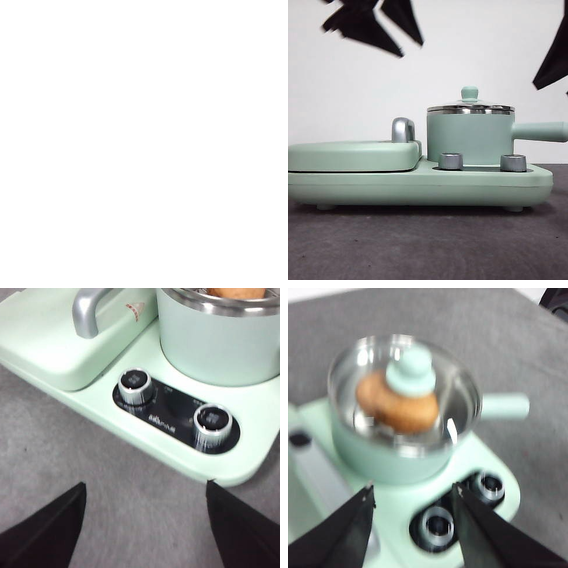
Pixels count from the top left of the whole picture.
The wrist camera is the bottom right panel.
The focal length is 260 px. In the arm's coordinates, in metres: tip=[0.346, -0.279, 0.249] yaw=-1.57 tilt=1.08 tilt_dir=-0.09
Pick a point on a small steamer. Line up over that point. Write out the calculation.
Small steamer: at (398, 457)
Where the gripper would land: (389, 557)
Gap right in the image: about -0.001 m
Gap up in the image: about 0.069 m
Image right, in the arm's axes = (cos(yaw), sin(yaw)) = (cos(-1.57), sin(-1.57)) = (0.001, -1.000)
Image up, in the arm's axes = (-sin(yaw), cos(yaw)) = (1.000, 0.001)
Move = gap right * image right + gap up * image up = -0.001 * (0.001, -1.000) + 0.069 * (1.000, 0.001) = (0.069, 0.001) m
New position = tip + move = (0.346, -0.279) + (0.069, 0.001) = (0.415, -0.278) m
Distance to move = sqrt(0.069^2 + 0.001^2) = 0.069 m
Lined up before moving (within 0.02 m)? 0.069 >= 0.02, so no
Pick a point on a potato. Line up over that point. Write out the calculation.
Potato: at (398, 407)
Where the gripper would land: (389, 557)
Gap right in the image: about -0.004 m
Gap up in the image: about 0.126 m
Image right, in the arm's axes = (cos(yaw), sin(yaw)) = (cos(-1.57), sin(-1.57)) = (0.001, -1.000)
Image up, in the arm's axes = (-sin(yaw), cos(yaw)) = (1.000, 0.001)
Move = gap right * image right + gap up * image up = -0.004 * (0.001, -1.000) + 0.126 * (1.000, 0.001) = (0.126, 0.004) m
New position = tip + move = (0.346, -0.279) + (0.126, 0.004) = (0.472, -0.275) m
Distance to move = sqrt(0.126^2 + 0.004^2) = 0.126 m
Lined up before moving (within 0.02 m)? 0.126 >= 0.02, so no
